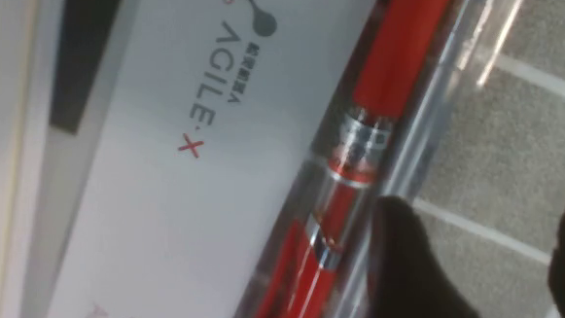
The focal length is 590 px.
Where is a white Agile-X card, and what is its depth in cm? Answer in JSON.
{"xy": [219, 127], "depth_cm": 15.1}
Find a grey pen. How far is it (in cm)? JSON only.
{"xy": [461, 50], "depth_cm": 13.4}
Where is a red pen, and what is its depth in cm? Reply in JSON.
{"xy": [399, 50], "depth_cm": 13.3}
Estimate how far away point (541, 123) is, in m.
0.14
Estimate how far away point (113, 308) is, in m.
0.18
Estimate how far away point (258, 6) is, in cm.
13.8
